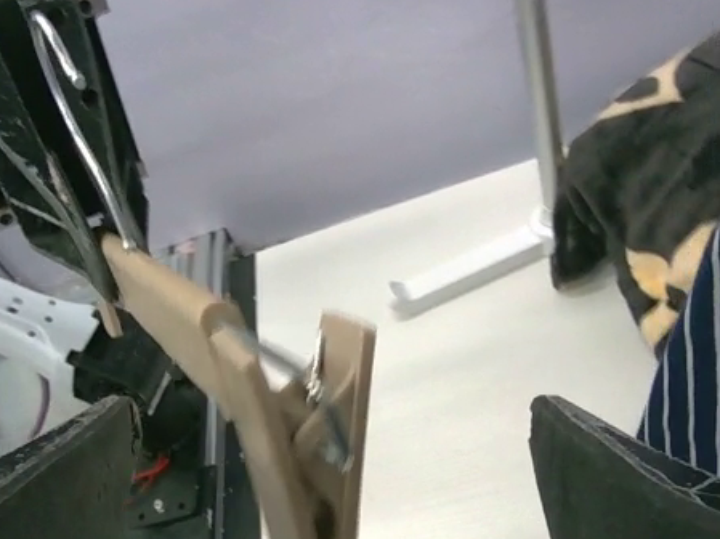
[request] Tell me the distance from the viewpoint to the clip at column 300, row 424. Give it in inches.
[reply] 4.9 in
[request] Give the lateral move that would center the gripper on the clip at column 300, row 424. Give it in inches.
[reply] left: 0.2 in
